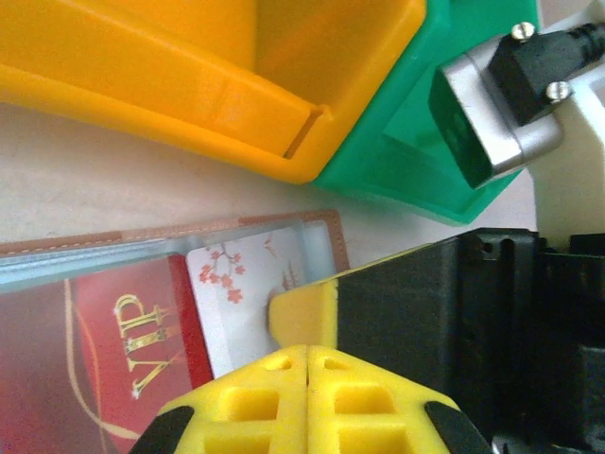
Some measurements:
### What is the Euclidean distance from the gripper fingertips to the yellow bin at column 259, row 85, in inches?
3.1 in in a straight line.

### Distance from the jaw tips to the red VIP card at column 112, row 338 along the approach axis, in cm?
Roughly 1.0 cm.

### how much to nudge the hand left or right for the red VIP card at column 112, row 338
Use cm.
I'd say 5.5 cm to the left.

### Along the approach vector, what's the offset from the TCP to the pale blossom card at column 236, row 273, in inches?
Around 1.8 in forward.

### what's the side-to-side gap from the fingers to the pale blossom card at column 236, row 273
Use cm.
2.6 cm to the left, roughly.

